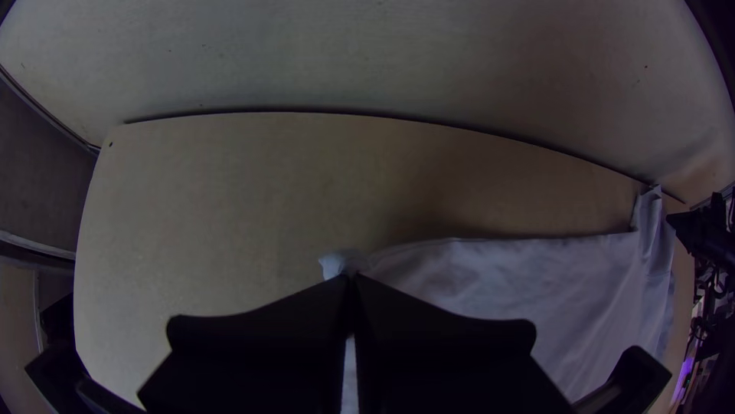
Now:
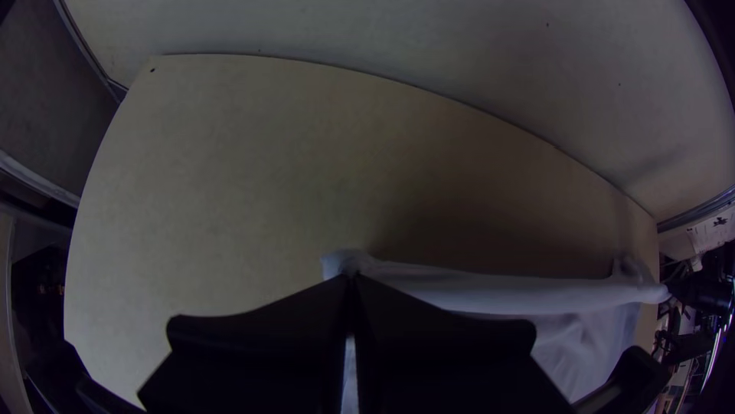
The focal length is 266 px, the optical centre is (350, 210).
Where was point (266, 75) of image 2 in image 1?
[201, 139]
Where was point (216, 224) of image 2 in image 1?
[172, 313]
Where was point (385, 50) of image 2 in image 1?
[325, 78]
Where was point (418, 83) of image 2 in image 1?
[381, 107]
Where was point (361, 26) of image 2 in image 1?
[285, 58]
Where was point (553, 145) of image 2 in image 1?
[568, 150]
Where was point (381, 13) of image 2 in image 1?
[300, 36]
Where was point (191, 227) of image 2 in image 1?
[153, 314]
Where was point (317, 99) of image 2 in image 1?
[251, 161]
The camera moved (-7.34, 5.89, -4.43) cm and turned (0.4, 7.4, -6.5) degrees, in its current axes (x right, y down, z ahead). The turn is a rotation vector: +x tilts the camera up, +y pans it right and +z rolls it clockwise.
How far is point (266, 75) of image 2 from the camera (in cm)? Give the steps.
Match in image 1: (201, 139)
Lens distortion: too large to triangulate
Estimated depth ≈ 24.7 cm
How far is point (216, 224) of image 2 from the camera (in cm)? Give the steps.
Match in image 1: (172, 313)
Lens distortion: too large to triangulate
Estimated depth ≈ 20.0 cm
